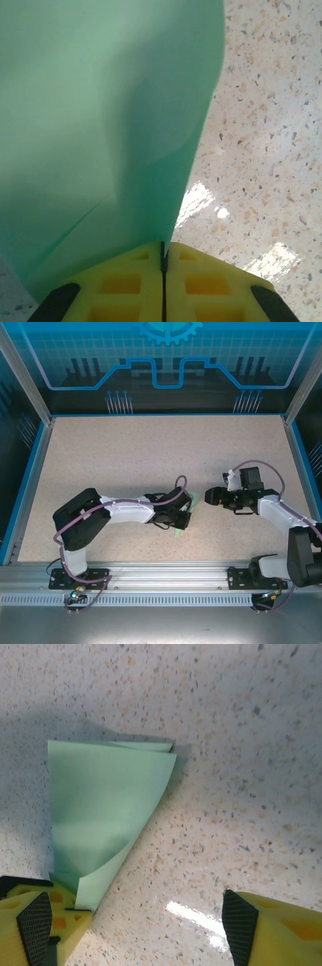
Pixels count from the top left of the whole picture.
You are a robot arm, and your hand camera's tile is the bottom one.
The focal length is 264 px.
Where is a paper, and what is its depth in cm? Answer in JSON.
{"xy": [106, 805], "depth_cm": 19.1}
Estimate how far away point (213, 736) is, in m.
0.143
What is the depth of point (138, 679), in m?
0.176
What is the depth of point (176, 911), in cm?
16.0
